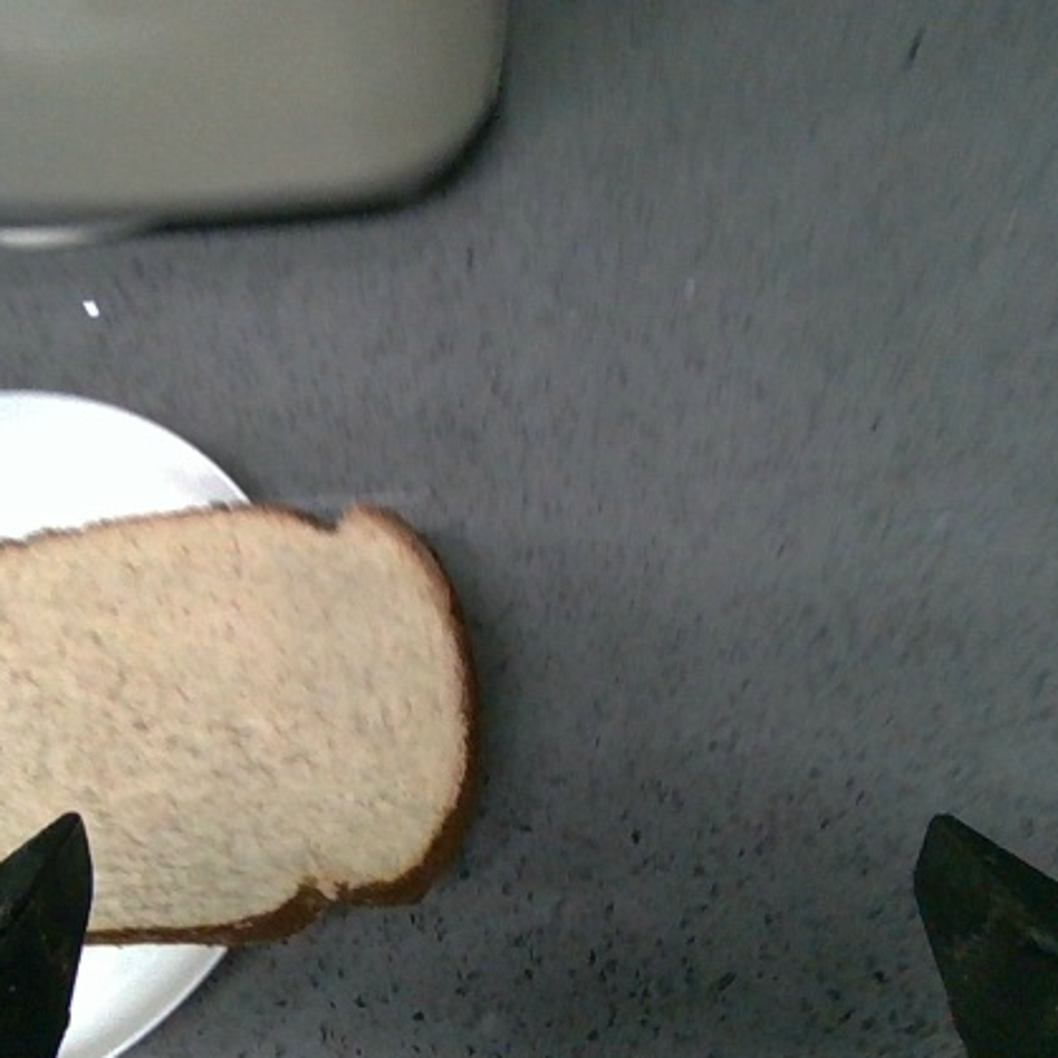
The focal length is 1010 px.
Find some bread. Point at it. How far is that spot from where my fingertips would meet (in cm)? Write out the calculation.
Where the fingertips would meet: pixel (482, 844), depth ≈ 10.0 cm
Bread: pixel (236, 683), depth ≈ 23.1 cm
Ahead = object depth - fingertip depth = 23.1 - 10.0 = 13.1 cm
Right of the fingertips ≈ -4.6 cm
Down from the fingertips ≈ -0.8 cm
Distance = √(ahead² + right² + down²) = √(13.1² + (-4.6)² + (-0.8)²) = 13.9 cm
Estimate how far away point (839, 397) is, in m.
0.276
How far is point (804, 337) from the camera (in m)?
0.284
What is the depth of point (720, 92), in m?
0.319
